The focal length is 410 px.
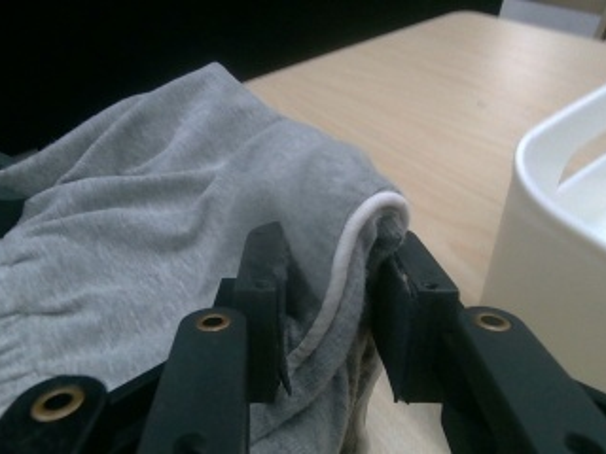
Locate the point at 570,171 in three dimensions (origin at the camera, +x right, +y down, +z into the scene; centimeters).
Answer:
(17.7, -3.7, 27.6)

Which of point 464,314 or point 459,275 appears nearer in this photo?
point 464,314

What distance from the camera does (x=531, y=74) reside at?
39.0 centimetres

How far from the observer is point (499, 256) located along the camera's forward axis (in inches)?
5.86

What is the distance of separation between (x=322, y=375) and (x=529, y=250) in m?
0.08

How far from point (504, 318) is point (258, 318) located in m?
0.04

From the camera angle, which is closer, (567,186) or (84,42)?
(567,186)

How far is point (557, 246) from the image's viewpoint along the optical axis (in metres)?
0.12

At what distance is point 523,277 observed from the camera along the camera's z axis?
13.6 cm

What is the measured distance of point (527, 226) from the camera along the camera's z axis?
4.94 inches

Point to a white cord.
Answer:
[345,246]

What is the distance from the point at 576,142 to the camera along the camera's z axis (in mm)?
169

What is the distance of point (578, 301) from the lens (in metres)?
0.12

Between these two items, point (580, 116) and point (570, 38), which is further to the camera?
point (570, 38)

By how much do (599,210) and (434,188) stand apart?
0.292 feet

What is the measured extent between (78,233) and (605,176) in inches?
9.86

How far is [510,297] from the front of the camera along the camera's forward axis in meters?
0.15

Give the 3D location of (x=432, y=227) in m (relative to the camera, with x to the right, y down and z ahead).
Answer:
(0.077, 0.000, 0.247)
